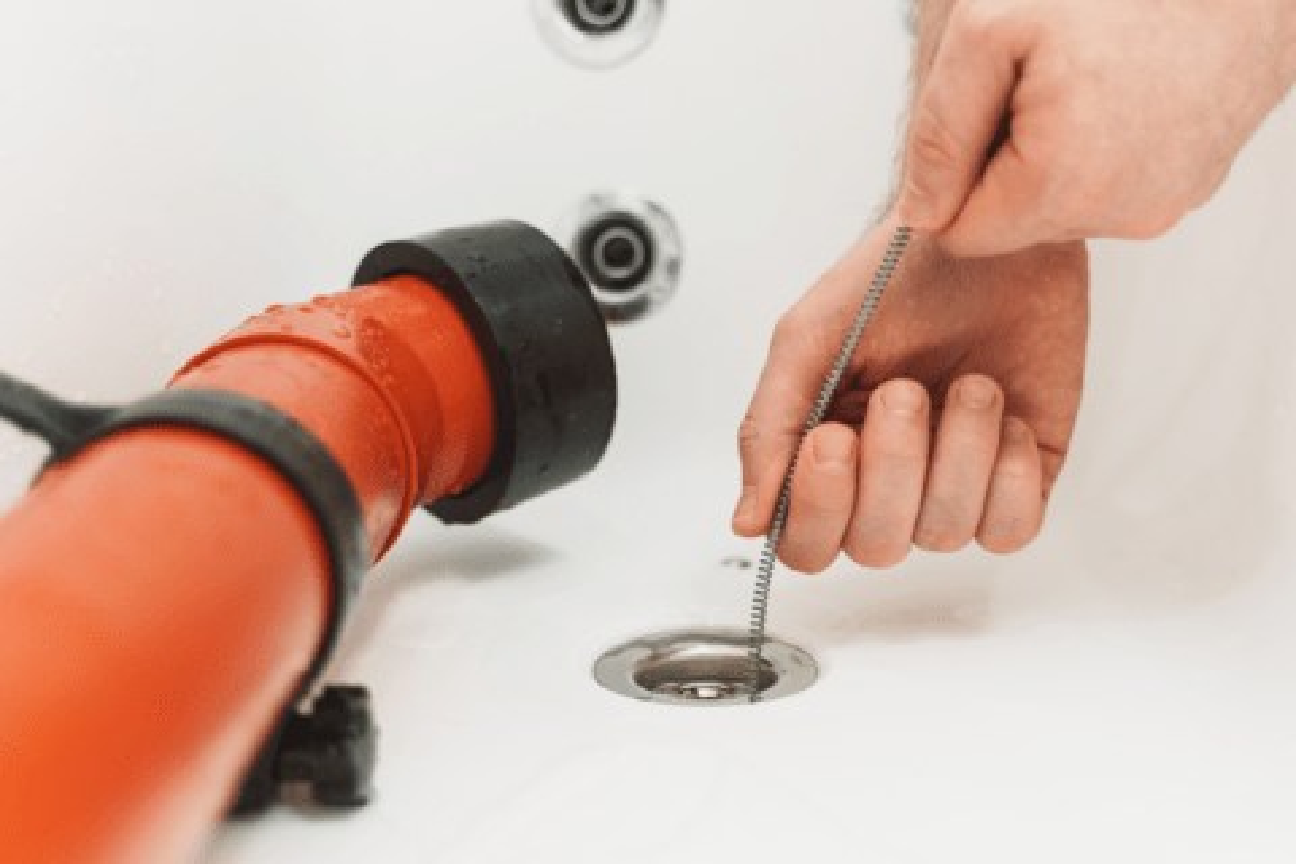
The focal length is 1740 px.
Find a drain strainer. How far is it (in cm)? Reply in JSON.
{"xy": [703, 668], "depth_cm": 53.8}
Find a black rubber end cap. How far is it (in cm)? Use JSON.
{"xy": [519, 355], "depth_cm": 53.7}
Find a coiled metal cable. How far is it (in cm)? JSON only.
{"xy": [792, 468], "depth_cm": 54.8}
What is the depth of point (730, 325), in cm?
70.6
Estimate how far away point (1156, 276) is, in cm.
64.7
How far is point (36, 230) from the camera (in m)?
0.490
